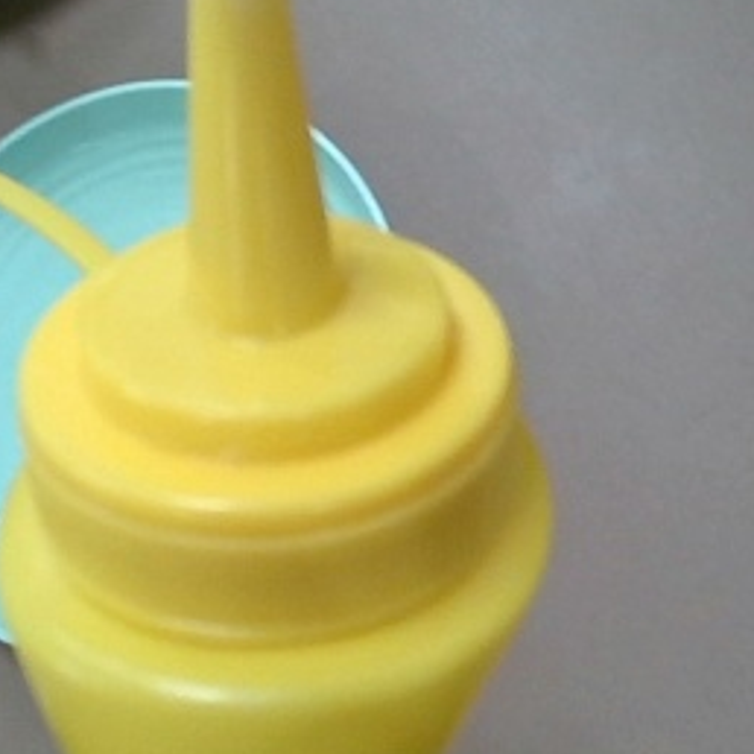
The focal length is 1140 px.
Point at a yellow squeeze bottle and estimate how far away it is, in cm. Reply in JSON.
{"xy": [273, 536], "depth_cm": 7.4}
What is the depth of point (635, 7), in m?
0.389
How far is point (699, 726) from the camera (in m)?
0.327
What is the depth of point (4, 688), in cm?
38.5
